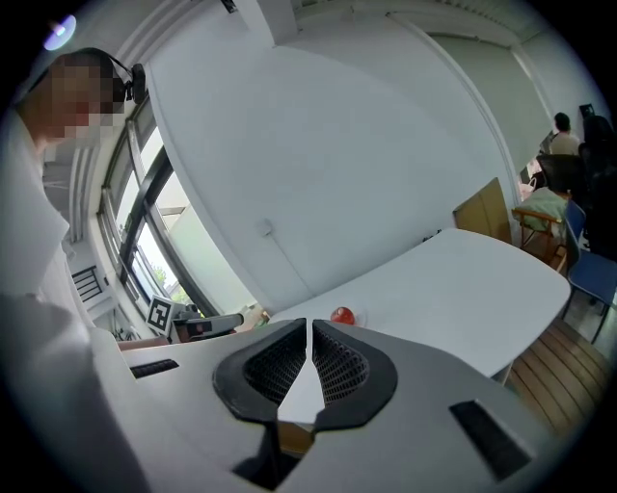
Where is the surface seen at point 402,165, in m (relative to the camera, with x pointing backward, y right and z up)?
(-0.649, 0.495, 0.435)

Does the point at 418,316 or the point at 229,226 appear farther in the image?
the point at 229,226

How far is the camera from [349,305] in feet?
1.841

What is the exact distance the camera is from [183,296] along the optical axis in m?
1.478

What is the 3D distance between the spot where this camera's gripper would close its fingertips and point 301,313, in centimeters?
69.7

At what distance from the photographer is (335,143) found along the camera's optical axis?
2.178 feet

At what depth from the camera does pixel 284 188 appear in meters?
0.749

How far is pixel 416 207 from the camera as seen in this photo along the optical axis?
69.3 centimetres

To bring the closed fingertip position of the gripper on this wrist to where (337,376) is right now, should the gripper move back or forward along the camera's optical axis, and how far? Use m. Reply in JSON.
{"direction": "back", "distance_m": 0.035}

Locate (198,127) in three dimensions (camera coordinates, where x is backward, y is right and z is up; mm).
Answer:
(-689, -771, 818)

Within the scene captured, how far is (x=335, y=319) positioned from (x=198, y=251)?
4.773ft

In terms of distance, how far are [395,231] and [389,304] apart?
46.4cm

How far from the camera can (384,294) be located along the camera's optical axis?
19.43 inches

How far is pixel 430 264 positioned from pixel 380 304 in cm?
24.5

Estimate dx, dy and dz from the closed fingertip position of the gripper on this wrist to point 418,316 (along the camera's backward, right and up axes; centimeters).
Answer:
(-21.6, 30.4, -13.9)

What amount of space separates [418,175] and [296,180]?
26.61 inches

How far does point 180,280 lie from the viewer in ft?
4.199

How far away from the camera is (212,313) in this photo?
1.341m

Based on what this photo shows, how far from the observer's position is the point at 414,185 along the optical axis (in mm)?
666

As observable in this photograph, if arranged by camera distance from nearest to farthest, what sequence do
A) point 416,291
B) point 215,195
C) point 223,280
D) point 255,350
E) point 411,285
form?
point 255,350, point 416,291, point 411,285, point 215,195, point 223,280

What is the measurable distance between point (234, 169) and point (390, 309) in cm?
101.4

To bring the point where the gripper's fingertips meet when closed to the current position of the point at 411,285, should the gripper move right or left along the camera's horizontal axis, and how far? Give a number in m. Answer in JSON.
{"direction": "right", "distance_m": 0.355}

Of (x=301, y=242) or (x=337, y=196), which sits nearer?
(x=337, y=196)

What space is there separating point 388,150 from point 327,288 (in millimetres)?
853

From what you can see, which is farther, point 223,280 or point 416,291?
point 223,280

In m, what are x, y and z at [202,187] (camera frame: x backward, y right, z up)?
(-0.790, -0.698, 0.384)

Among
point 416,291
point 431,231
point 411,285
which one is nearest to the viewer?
point 416,291
